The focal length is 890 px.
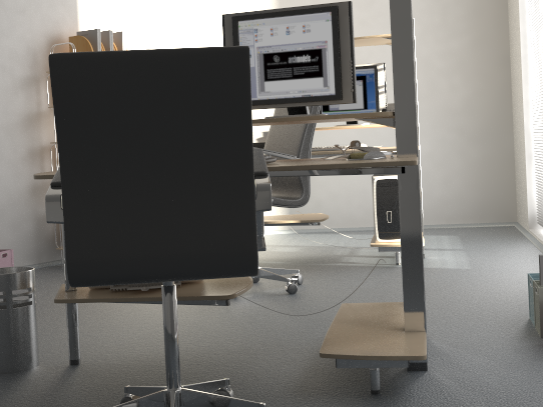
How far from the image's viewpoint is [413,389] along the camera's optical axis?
283cm

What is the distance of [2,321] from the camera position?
332 centimetres

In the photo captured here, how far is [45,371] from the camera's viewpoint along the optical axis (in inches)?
131

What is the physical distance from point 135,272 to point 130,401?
43 cm

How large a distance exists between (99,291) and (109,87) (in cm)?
134

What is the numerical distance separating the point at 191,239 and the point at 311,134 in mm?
2536

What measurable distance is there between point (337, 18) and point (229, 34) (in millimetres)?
439

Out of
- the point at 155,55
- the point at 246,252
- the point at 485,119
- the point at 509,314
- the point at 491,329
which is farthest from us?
the point at 485,119

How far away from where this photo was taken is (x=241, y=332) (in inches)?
150

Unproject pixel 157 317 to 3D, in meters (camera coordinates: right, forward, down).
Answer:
(-0.54, 4.26, 0.54)

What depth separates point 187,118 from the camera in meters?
2.21

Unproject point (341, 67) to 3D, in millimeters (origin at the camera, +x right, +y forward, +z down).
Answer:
(257, 3246, -502)

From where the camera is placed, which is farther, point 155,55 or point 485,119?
point 485,119

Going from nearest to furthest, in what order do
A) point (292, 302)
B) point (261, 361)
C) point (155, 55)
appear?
point (155, 55) → point (261, 361) → point (292, 302)

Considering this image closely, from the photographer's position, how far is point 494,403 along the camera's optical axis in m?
2.64

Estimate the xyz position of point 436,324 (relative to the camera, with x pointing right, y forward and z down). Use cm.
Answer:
(70, 377, 51)

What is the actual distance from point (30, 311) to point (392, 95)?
482 cm

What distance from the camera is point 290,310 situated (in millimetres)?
4254

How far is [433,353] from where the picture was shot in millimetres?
3276

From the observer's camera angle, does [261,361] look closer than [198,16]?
Yes

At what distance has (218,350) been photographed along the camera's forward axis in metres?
3.51

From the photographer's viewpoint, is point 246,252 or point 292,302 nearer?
point 246,252

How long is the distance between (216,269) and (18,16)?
14.6 ft
